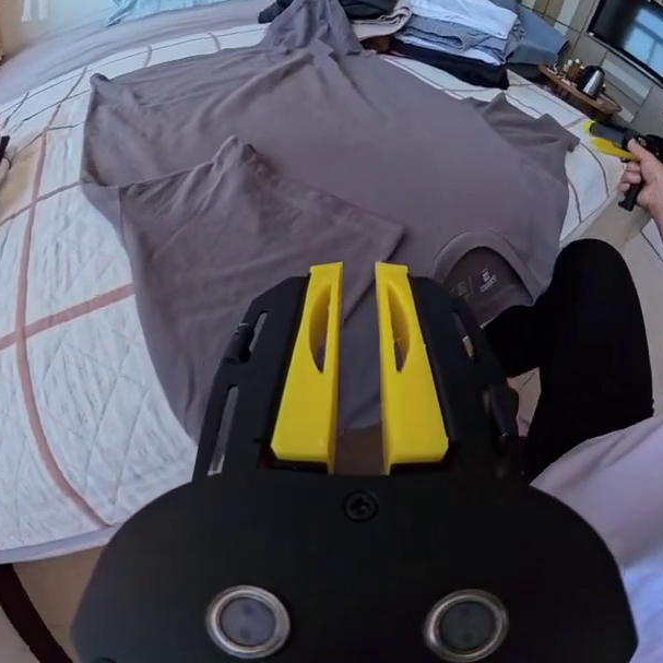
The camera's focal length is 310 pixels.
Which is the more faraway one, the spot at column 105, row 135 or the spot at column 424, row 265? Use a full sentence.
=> Between the spot at column 105, row 135 and the spot at column 424, row 265, the greater distance from the camera belongs to the spot at column 105, row 135.
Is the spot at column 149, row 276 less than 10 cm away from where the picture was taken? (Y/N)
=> N
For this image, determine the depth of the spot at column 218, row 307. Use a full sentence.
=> Along the camera's viewing axis, the spot at column 218, row 307 is 24.2 cm out.
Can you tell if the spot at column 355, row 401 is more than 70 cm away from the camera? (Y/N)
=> N
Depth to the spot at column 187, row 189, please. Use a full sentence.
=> The spot at column 187, row 189 has a depth from the camera of 28.3 cm.
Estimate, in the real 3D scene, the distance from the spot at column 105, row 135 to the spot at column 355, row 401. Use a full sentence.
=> The actual distance between the spot at column 105, row 135 and the spot at column 355, row 401 is close to 52.4 cm.
